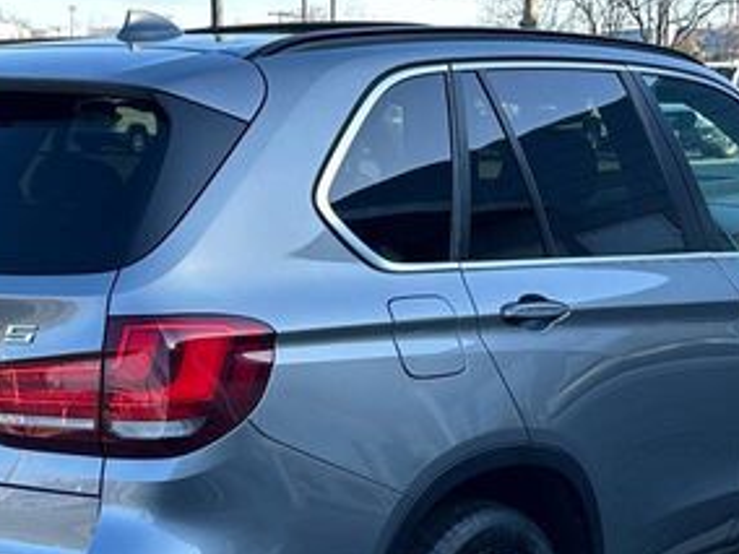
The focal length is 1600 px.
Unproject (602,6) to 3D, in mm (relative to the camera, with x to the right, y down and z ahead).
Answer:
(6618, -7676, 45924)

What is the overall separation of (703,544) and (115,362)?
203 centimetres

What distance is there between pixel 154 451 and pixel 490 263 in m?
1.02

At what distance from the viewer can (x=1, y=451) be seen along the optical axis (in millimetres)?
2933

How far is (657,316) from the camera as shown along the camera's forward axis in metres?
3.98

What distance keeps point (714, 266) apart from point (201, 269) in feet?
5.97

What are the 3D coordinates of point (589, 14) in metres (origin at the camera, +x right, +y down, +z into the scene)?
(6.14, -7.33, 45.15)

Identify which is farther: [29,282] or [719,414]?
[719,414]

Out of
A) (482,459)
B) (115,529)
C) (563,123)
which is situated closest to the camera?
(115,529)

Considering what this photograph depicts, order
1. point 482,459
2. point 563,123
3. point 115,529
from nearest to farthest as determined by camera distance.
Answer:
1. point 115,529
2. point 482,459
3. point 563,123

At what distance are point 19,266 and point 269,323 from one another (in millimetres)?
489

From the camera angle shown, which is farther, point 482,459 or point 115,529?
point 482,459

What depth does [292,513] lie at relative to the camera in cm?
300

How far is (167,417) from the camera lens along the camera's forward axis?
2870 millimetres

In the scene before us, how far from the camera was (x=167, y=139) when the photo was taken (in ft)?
10.2

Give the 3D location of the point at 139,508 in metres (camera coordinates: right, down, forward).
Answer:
(-0.41, 0.42, 2.86)

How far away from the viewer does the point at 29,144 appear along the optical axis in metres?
3.25

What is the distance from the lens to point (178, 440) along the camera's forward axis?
2.87m

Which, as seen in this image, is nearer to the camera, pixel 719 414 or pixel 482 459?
pixel 482 459

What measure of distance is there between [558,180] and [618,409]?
573mm

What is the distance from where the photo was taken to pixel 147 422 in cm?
286

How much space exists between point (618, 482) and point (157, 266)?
1.45 metres

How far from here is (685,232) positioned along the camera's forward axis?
4283 mm
